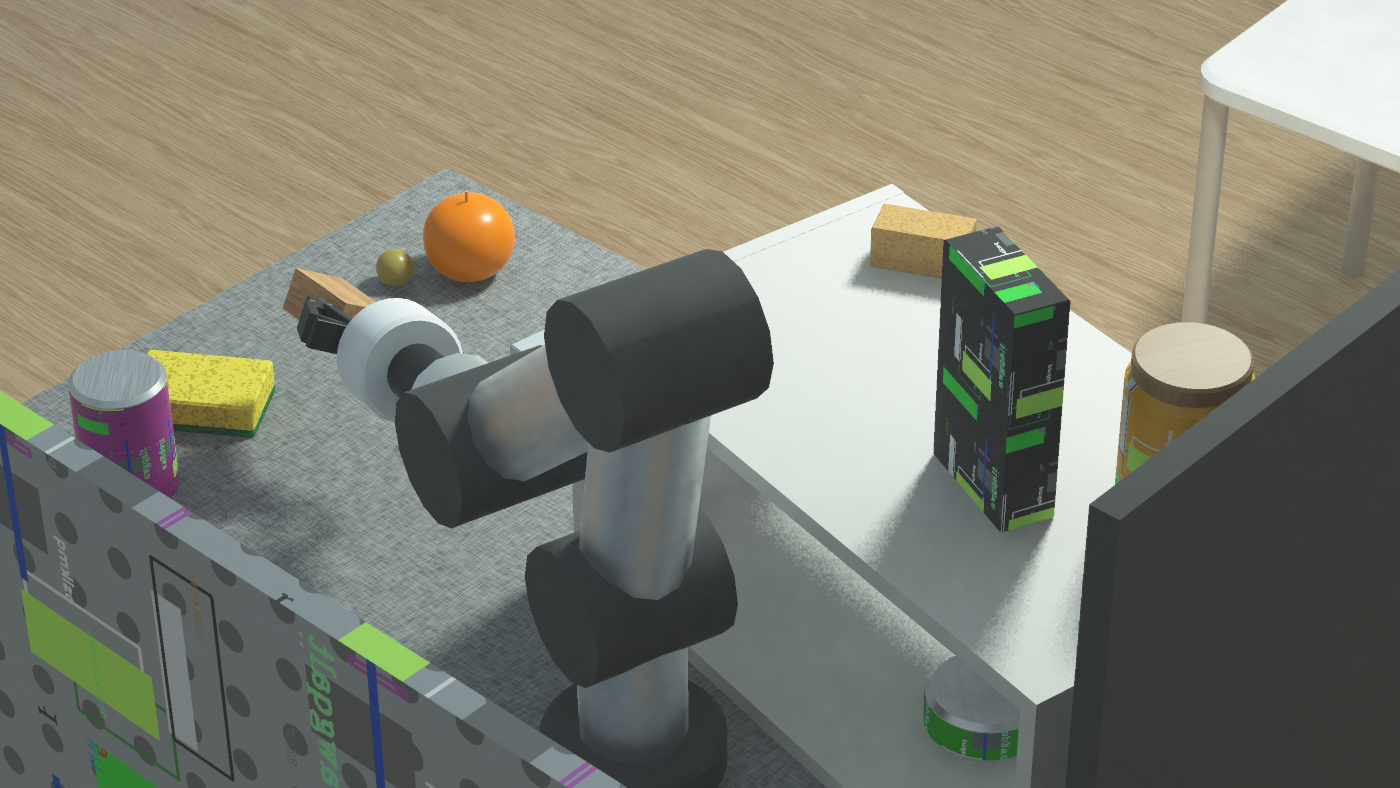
(1) Find the depth of the box located at (914, 238).
Solution: 7.9 ft
(2) Compare the spot at pixel (1394, 247) with the ball located at (394, 267): which one is closer to the camera?
Solution: The ball located at (394, 267)
(3) Any idea how far the can located at (969, 714) is from the box located at (914, 238)?
Solution: 1.2 ft
(4) Distance from camera: which is greater, the can located at (969, 714) or the spot at pixel (139, 323)?
Solution: The spot at pixel (139, 323)
